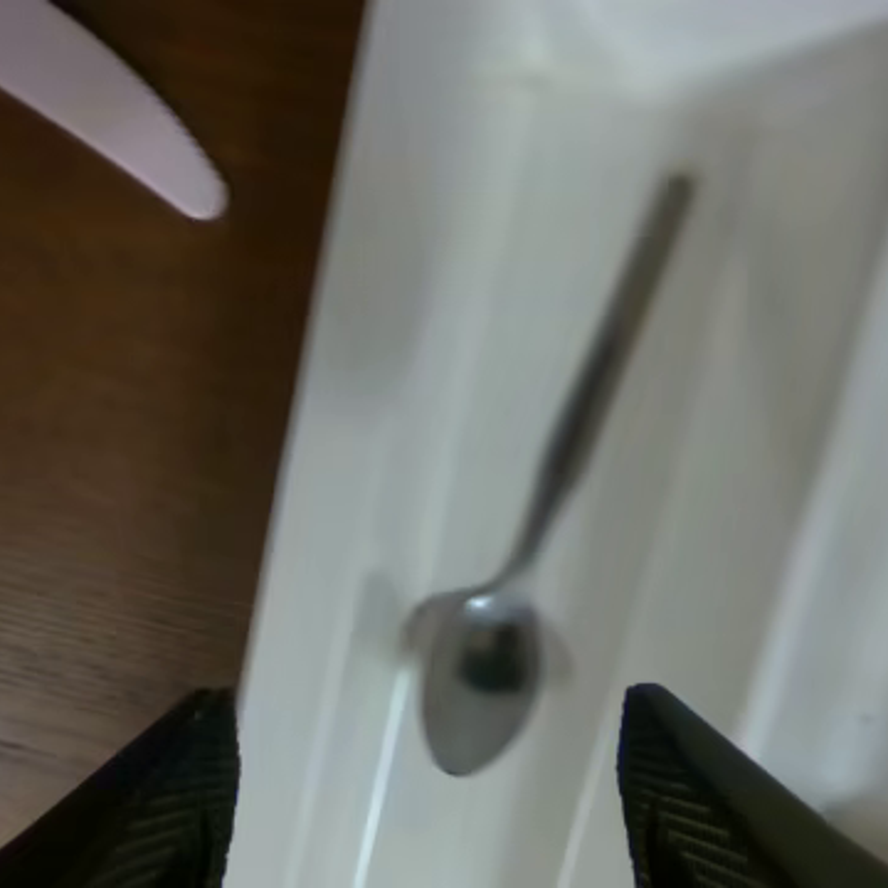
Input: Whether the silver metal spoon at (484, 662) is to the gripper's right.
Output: Yes.
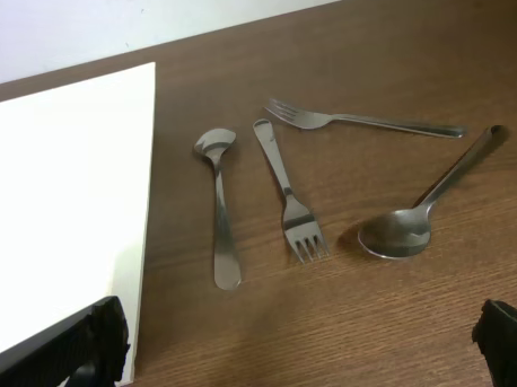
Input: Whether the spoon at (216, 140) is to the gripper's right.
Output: No.
